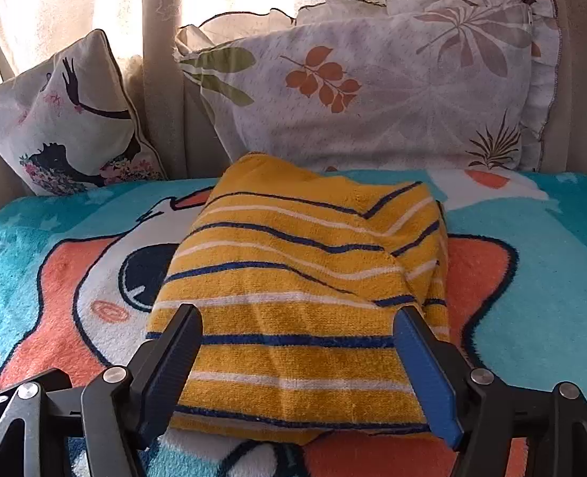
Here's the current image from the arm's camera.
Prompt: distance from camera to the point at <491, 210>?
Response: The depth is 30.8 centimeters.

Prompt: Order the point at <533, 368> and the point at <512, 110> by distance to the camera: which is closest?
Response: The point at <533, 368> is nearer.

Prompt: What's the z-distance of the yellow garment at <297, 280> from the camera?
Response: It's 16.5 centimeters away.

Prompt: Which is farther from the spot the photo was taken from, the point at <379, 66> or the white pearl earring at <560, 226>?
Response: I can't see the white pearl earring here.

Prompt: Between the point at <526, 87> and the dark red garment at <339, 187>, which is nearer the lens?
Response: The camera can't see the dark red garment from here.

